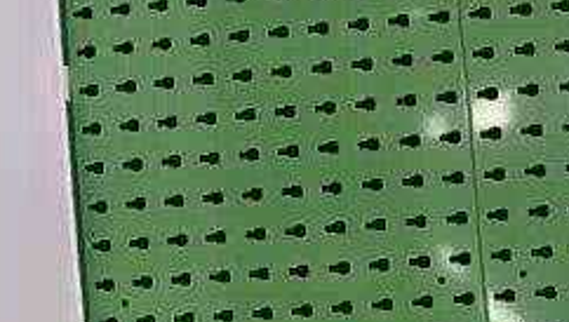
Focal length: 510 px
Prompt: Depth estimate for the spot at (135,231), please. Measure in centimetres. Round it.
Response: 64

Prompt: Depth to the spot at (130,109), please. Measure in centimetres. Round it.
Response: 64

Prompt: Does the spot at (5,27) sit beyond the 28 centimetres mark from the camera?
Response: yes

